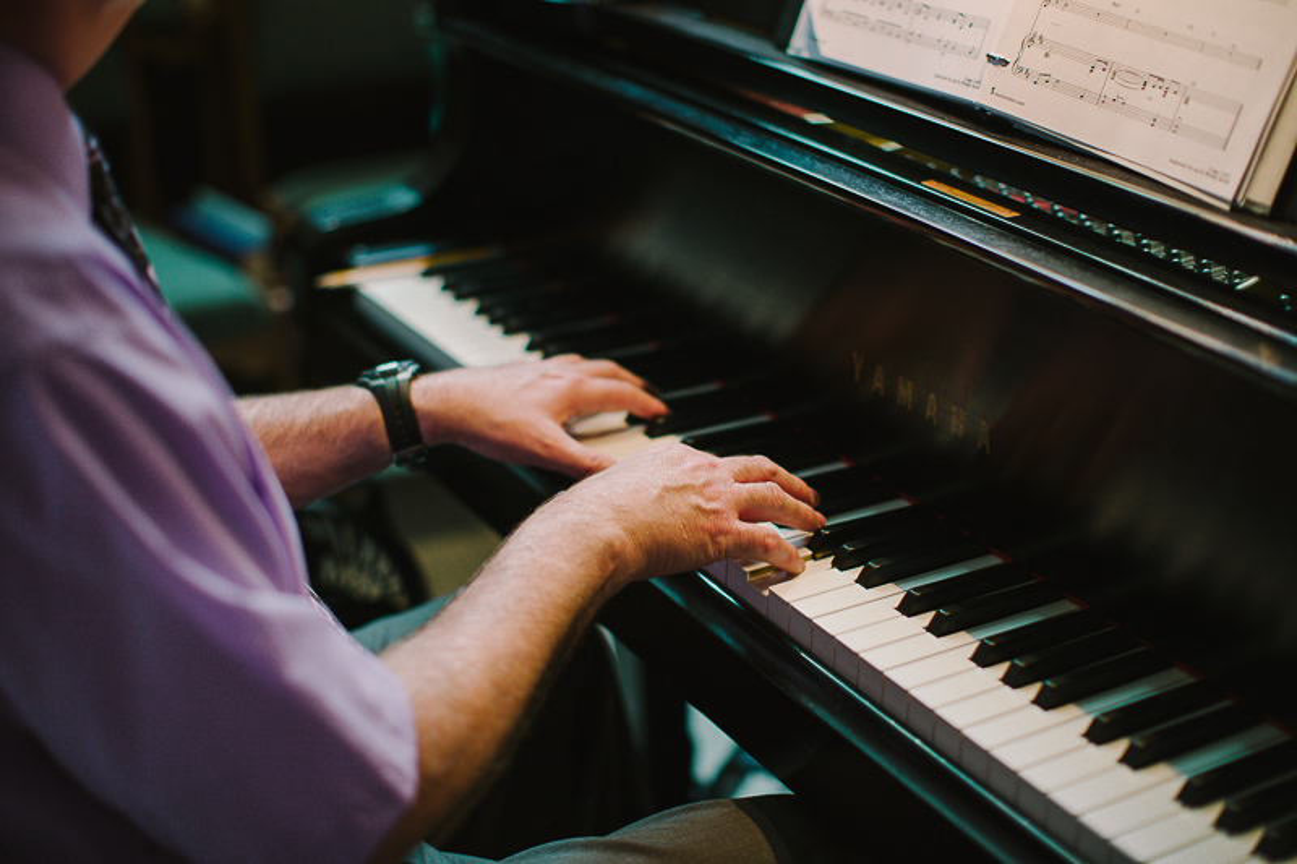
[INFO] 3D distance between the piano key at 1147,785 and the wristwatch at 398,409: 55.8 centimeters
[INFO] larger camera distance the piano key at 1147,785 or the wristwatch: the wristwatch
